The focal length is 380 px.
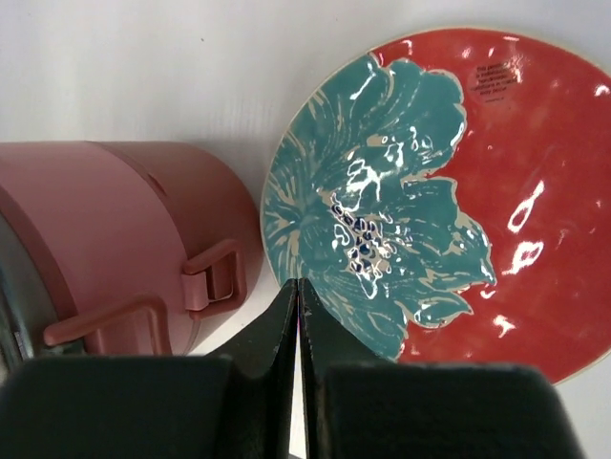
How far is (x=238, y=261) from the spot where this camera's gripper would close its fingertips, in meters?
0.061

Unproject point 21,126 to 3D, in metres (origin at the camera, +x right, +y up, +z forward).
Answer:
(-0.264, 0.098, 0.343)

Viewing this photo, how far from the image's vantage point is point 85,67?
0.988 ft

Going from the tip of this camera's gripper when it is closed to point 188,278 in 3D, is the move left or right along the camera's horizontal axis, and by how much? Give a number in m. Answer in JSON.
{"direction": "left", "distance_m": 0.051}

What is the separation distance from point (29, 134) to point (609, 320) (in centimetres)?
46.0

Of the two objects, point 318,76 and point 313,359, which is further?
point 318,76

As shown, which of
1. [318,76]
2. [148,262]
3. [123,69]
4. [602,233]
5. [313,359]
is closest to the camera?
[313,359]

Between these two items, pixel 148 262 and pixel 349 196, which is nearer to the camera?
pixel 148 262

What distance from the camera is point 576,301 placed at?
20.0 centimetres

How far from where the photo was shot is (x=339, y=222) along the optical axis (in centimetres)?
24.5

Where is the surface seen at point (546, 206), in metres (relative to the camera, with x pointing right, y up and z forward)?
(0.130, 0.014, 0.199)

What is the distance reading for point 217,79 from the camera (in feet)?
0.863

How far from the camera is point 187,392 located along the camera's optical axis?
32 mm

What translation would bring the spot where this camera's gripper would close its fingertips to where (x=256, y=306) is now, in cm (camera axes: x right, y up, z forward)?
(-3.5, -3.8, 14.8)

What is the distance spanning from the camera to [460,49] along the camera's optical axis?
7.38 inches

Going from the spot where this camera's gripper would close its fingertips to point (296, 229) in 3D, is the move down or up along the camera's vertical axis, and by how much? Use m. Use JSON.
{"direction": "up", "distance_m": 0.023}

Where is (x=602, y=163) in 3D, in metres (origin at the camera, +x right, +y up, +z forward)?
(0.145, 0.034, 0.181)

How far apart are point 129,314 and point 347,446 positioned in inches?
4.80

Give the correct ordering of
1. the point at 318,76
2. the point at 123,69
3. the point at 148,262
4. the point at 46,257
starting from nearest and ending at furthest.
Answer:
1. the point at 46,257
2. the point at 148,262
3. the point at 318,76
4. the point at 123,69

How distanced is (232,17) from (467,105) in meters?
0.163

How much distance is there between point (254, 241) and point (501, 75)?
0.552ft

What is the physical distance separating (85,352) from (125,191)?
0.252 ft

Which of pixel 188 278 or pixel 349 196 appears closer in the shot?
pixel 188 278

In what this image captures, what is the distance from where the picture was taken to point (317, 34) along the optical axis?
0.232 metres

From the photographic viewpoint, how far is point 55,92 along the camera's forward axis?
1.046ft

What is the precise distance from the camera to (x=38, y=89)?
325mm

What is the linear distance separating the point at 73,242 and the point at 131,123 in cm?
19.6
